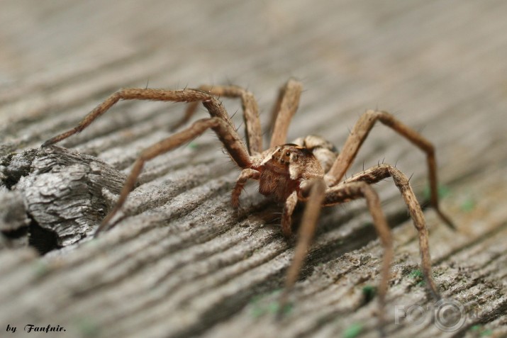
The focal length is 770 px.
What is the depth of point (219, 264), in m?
0.042
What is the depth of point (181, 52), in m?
0.063
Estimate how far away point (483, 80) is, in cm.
6.4
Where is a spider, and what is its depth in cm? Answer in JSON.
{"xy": [288, 166], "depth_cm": 5.5}
